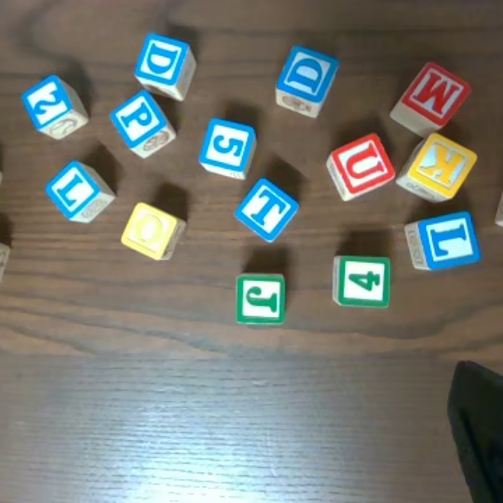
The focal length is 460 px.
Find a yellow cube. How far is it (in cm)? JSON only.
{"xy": [442, 159], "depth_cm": 27.0}
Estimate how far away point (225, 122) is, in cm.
29.1
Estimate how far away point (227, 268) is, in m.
0.319
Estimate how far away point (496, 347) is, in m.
0.291
